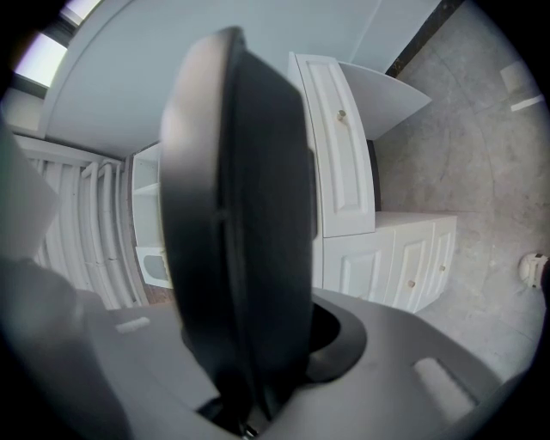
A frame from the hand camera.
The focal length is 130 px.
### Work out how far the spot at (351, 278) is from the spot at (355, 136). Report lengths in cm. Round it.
37 cm

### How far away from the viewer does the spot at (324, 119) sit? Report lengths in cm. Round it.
27 cm

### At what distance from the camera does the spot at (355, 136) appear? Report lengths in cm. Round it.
27 cm

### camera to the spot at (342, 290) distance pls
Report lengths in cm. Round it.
30 cm

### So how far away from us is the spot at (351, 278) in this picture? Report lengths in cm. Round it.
30 cm

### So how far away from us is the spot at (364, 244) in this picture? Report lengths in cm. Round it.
29 cm

